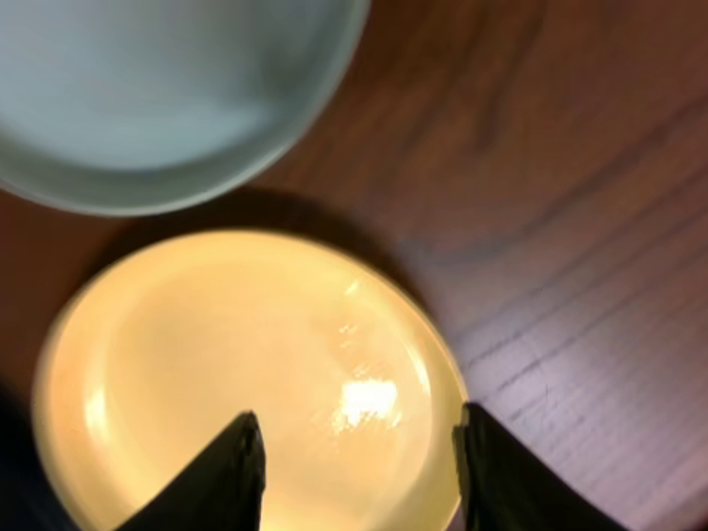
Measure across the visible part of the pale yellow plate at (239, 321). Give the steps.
Physical size ~ 18.5 cm
Edges: (37, 381), (463, 389)
Size in pixels = sqrt((463 - 37)**2 + (389 - 381)**2) = 426 px
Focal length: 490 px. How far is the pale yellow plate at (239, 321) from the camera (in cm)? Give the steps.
Distance = focal length * physical size / size in pixels = 490 * 18.5 / 426 = 21.3 cm
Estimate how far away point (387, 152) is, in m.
0.19
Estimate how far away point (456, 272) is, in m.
0.20
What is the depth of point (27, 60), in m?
0.19
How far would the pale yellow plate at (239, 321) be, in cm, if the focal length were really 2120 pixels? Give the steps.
Distance = focal length * physical size / size in pixels = 2120 * 18.5 / 426 = 92.1 cm
